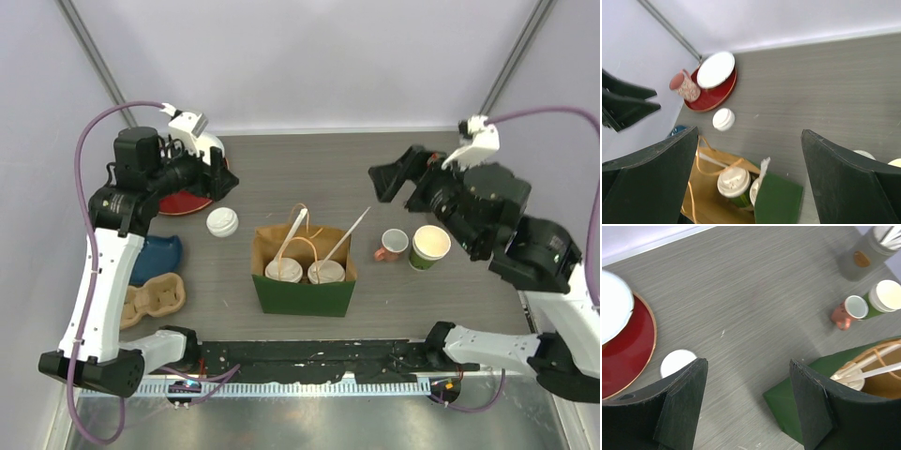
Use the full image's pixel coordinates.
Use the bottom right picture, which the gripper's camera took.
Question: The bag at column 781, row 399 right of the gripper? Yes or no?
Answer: yes

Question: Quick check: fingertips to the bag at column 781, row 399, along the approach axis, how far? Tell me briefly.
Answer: About 0.055 m, forward only.

